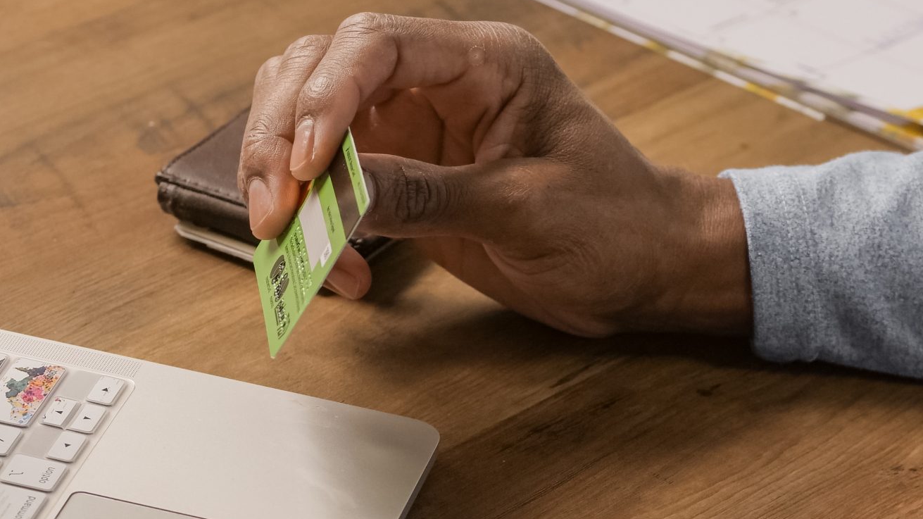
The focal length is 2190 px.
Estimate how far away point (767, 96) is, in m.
0.99
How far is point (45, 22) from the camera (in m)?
1.02
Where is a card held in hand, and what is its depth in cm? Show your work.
Location: (310, 244)
Opposite edges: (267, 345), (353, 134)
Size in pixels = sqrt((353 - 267)^2 + (345 - 134)^2) = 228 px
Physical size: about 8.1 cm
Distance = focal length * physical size / size in pixels = 2190 * 8.1 / 228 = 77.8 cm
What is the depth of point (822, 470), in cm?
79.4
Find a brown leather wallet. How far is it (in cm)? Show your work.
Location: (218, 192)
Opposite edges: (165, 165), (369, 255)
Size in pixels = sqrt((369 - 165)^2 + (255 - 165)^2) = 223 px
Physical size: about 9.0 cm
Distance = focal length * physical size / size in pixels = 2190 * 9.0 / 223 = 88.4 cm
